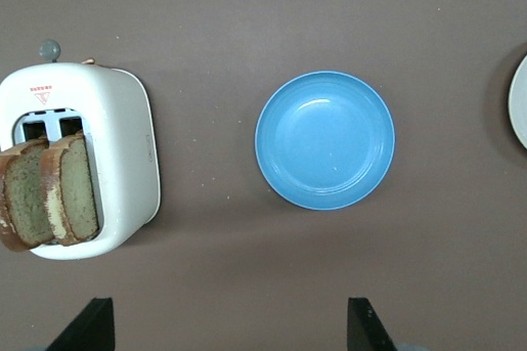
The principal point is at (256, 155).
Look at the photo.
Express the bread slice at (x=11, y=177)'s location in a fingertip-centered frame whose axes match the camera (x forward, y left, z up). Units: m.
(0.210, 0.223, 0.042)
